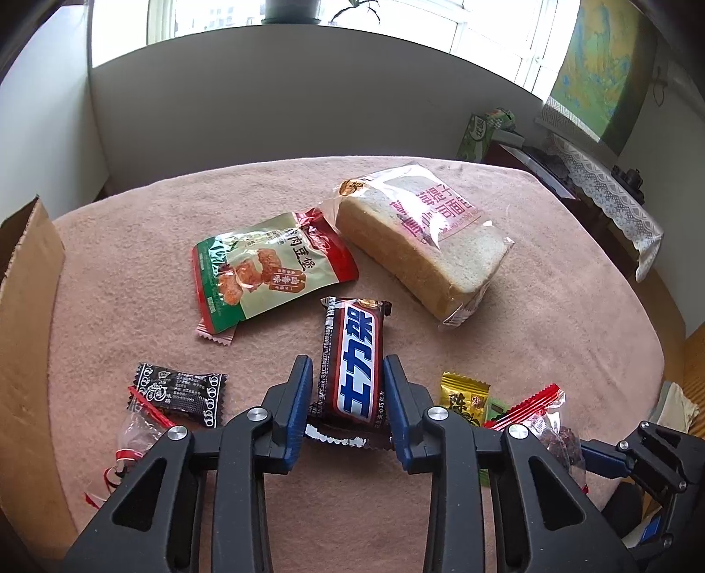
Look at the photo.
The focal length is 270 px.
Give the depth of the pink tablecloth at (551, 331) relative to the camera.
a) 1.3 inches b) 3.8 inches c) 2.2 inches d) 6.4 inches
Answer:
d
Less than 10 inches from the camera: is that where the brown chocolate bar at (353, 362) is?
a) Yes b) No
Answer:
a
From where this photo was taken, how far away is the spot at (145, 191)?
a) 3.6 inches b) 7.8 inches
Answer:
b
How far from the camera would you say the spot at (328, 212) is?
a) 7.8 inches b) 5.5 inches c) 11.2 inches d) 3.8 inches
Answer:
a
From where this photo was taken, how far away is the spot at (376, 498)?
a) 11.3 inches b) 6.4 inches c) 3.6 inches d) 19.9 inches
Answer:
c
